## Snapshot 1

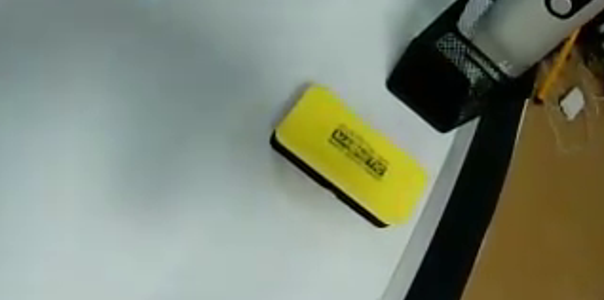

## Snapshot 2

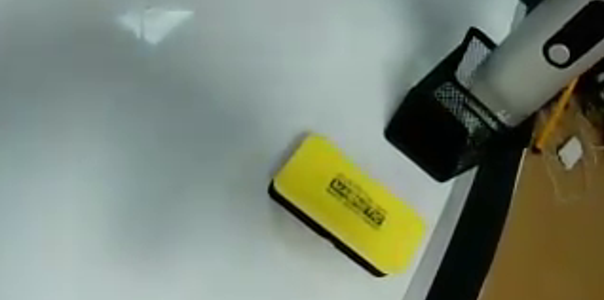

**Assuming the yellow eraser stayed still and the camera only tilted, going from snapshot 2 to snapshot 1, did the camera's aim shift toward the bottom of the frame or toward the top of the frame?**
toward the bottom of the frame

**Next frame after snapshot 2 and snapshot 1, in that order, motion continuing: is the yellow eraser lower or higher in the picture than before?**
higher

